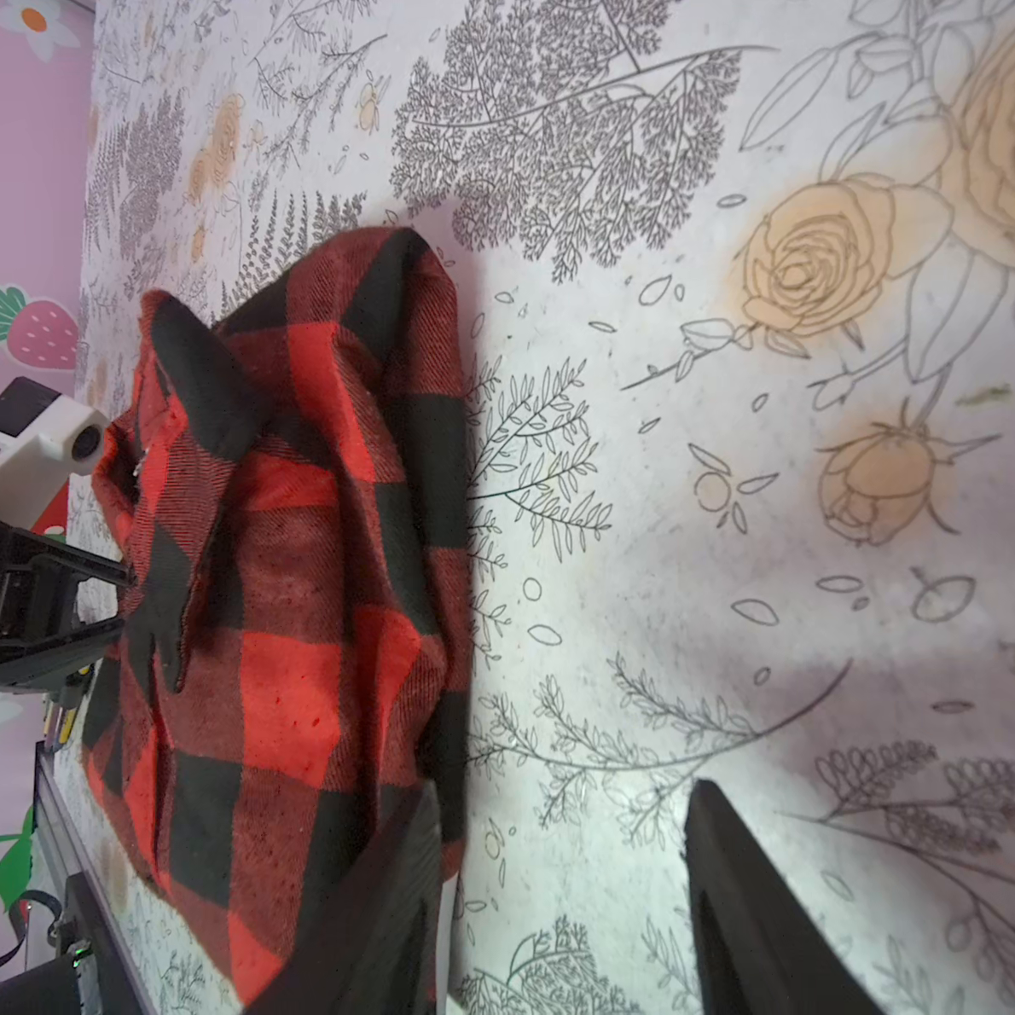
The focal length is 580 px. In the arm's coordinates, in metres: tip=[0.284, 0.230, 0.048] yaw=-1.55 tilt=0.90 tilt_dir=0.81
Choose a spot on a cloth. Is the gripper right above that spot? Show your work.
Cloth: pixel (278, 704)
Where the gripper would land: (669, 761)
Error right in the image ≈ -0.102 m
Error up in the image ≈ 0.003 m
Image right, in the arm's axes = (cos(yaw), sin(yaw)) = (cos(-1.55), sin(-1.55)) = (0.021, -1.000)
Image up, in the arm's axes = (-sin(yaw), cos(yaw)) = (1.000, 0.021)
Move = error right · image right + error up · image up = -0.102 · (0.021, -1.000) + 0.003 · (1.000, 0.021) = (0.001, 0.102) m
Goal = tip + move = (0.284, 0.230) + (0.001, 0.102) = (0.285, 0.332) m
Distance to move = √(0.001² + 0.102²) = 0.102 m
Lined up (within 0.02 m)? 0.102 ≥ 0.02, so no
